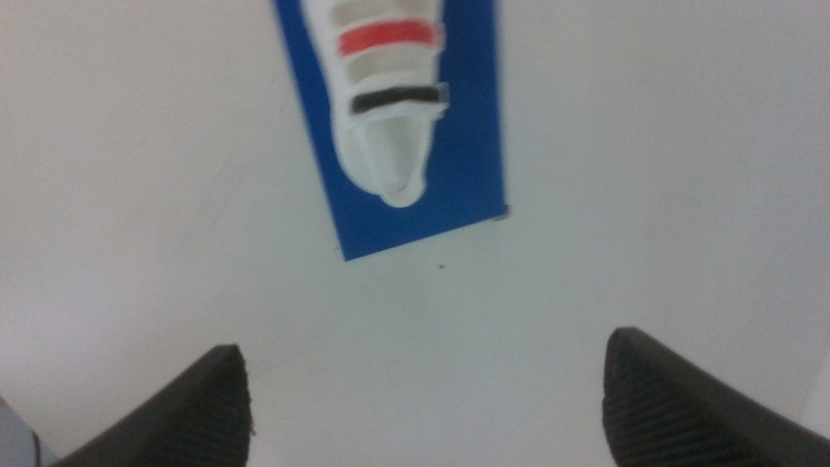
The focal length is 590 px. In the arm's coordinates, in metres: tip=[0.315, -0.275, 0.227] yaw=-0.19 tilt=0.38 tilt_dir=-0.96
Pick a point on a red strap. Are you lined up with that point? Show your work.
Red strap: pixel (413, 31)
Spot straight below the gripper: (300, 59)
Error right in the picture ≈ 0.044 m
Error up in the picture ≈ 0.017 m
Picture right, in the arm's axes = (cos(yaw), sin(yaw)) = (cos(-0.19), sin(-0.19)) = (0.982, -0.189)
Picture up, in the arm's axes = (-sin(yaw), cos(yaw)) = (0.189, 0.982)
Move = error right × picture right + error up × picture up = 0.044 × (0.982, -0.189) + 0.017 × (0.189, 0.982) = (0.046, 0.008) m
New position = tip + move = (0.315, -0.275) + (0.046, 0.008) = (0.361, -0.267) m
Length of the move = √(0.046² + 0.008²) = 0.047 m
Lined up (within 0.02 m)? 0.047 ≥ 0.02, so no
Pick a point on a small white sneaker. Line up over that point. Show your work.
Small white sneaker: pixel (376, 36)
Spot straight below the gripper: (300, 59)
Error right in the picture ≈ 0.028 m
Error up in the picture ≈ 0.018 m
Picture right, in the arm's axes = (cos(yaw), sin(yaw)) = (cos(-0.19), sin(-0.19)) = (0.982, -0.189)
Picture up, in the arm's axes = (-sin(yaw), cos(yaw)) = (0.189, 0.982)
Move = error right × picture right + error up × picture up = 0.028 × (0.982, -0.189) + 0.018 × (0.189, 0.982) = (0.031, 0.012) m
New position = tip + move = (0.315, -0.275) + (0.031, 0.012) = (0.346, -0.263) m
Length of the move = √(0.031² + 0.012²) = 0.033 m
Lined up to begin with (within 0.02 m)? 0.033 ≥ 0.02, so no
